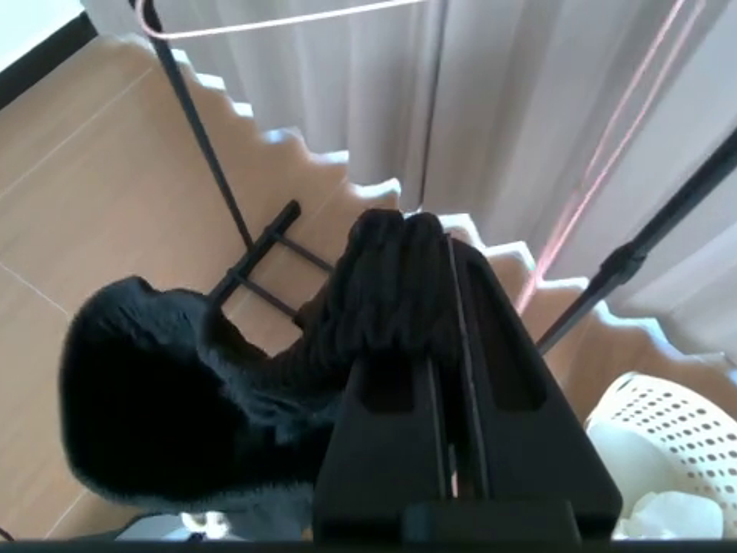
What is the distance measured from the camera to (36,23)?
167.8 cm

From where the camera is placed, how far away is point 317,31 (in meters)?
1.125

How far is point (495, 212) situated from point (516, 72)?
0.405 metres

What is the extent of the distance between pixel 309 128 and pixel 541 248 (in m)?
0.744

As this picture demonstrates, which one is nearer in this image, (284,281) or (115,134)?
(284,281)

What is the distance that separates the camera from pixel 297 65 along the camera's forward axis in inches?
50.16

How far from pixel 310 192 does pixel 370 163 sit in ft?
0.751

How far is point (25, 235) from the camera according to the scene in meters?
1.487

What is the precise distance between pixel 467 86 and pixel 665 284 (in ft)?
2.149

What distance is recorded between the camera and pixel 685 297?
3.806ft

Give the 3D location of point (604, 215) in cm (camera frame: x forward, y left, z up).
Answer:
(105.0, -50.9, 13.1)

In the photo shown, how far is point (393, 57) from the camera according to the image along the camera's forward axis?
1074mm

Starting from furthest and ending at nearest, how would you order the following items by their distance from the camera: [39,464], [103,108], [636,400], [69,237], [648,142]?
[103,108] → [69,237] → [39,464] → [636,400] → [648,142]

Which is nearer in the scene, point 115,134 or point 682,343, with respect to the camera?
point 682,343

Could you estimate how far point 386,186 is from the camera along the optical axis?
1521 mm

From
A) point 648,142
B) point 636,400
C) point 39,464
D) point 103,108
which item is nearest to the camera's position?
point 648,142

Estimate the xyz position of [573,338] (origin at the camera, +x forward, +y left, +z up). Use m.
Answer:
(1.325, -0.557, -0.169)

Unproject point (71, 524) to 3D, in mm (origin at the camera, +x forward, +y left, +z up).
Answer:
(1163, 673, -563)

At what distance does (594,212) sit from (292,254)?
32.00 inches

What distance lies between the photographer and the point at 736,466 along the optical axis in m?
0.958

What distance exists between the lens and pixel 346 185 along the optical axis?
5.079 feet

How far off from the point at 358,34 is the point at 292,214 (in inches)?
22.93

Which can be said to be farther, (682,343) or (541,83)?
(682,343)
